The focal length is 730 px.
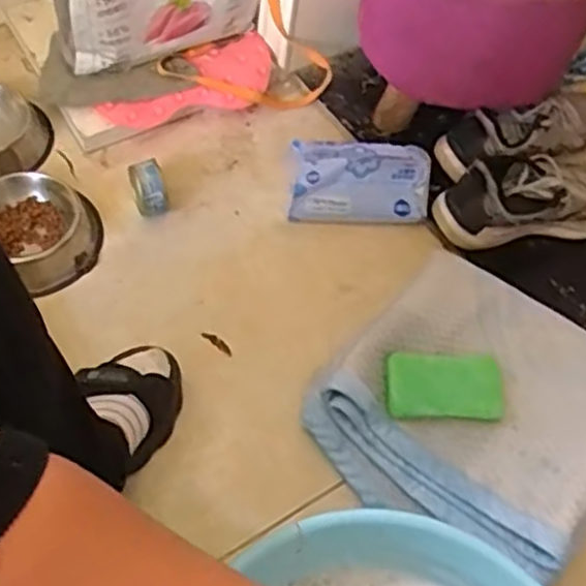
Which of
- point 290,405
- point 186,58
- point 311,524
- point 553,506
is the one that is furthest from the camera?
point 186,58

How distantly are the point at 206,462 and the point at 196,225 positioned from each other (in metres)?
0.302

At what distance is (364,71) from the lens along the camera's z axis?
1113mm

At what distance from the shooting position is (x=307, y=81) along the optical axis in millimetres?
1096

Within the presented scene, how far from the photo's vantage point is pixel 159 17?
93.8 centimetres

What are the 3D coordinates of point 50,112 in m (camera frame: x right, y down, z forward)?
(-0.339, -0.253, 0.990)

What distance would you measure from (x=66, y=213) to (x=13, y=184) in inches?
3.25

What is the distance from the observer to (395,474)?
0.758 meters

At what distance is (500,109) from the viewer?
947mm

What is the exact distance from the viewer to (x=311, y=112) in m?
1.053

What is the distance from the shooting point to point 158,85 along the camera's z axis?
3.294 ft

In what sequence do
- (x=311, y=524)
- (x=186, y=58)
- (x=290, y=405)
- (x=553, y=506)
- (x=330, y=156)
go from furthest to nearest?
(x=186, y=58), (x=330, y=156), (x=290, y=405), (x=553, y=506), (x=311, y=524)

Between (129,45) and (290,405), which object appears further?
(129,45)

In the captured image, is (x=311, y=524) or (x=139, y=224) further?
(x=139, y=224)

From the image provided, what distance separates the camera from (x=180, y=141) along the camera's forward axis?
99.2cm

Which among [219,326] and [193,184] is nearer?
[219,326]

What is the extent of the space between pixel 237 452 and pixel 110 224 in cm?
33.6

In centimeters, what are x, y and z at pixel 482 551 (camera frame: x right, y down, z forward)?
(15.1, 20.7, 61.3)

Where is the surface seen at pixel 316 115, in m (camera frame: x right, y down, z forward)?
(0.034, -0.257, 1.051)

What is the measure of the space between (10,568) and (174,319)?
59.8cm

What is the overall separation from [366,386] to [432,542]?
0.589 ft

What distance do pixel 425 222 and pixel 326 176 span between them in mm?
142

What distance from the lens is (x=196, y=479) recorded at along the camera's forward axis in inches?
30.15
